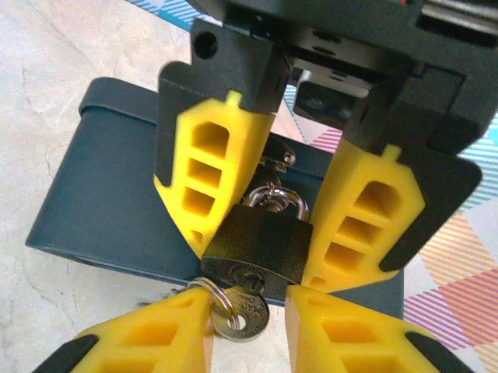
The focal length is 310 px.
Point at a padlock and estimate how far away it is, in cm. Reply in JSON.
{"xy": [257, 252], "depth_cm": 9.3}
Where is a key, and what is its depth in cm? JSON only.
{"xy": [250, 306], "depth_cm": 9.4}
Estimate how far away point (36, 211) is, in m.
0.241
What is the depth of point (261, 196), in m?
0.113
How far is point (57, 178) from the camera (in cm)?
11.8
